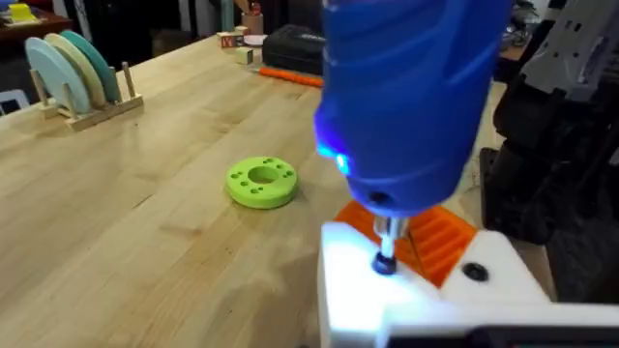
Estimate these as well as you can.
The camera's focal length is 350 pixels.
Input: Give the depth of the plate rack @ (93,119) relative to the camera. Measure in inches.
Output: About 21.1 inches from the camera.
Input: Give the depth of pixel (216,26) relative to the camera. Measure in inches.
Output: About 93.0 inches from the camera.
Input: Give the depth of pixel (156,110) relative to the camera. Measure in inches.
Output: About 23.3 inches from the camera.
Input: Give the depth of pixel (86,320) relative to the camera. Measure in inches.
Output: About 11.4 inches from the camera.
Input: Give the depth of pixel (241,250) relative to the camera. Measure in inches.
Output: About 14.3 inches from the camera.
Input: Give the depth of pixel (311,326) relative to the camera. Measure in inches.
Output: About 11.9 inches from the camera.
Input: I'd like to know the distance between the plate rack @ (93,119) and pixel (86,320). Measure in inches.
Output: About 13.9 inches apart.
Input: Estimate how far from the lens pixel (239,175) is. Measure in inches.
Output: 17.2 inches from the camera.
